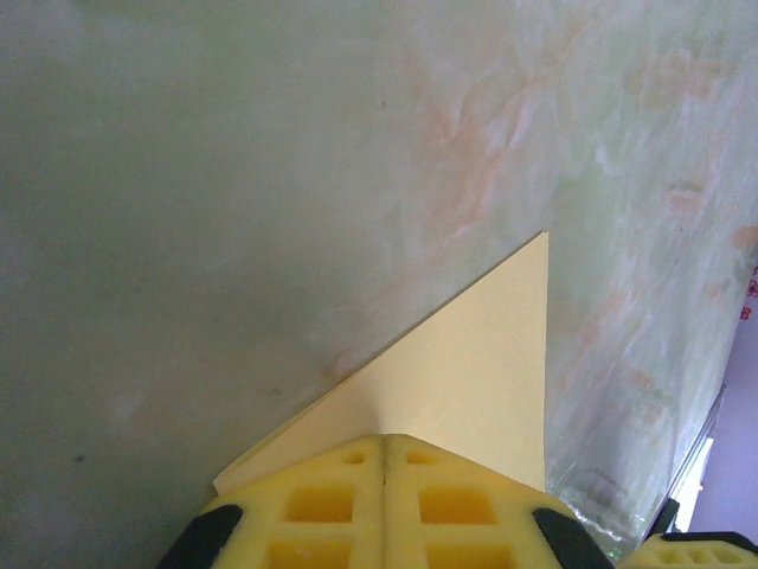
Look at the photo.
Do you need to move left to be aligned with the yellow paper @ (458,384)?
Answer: No
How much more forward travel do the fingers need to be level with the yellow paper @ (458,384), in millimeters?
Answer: 17
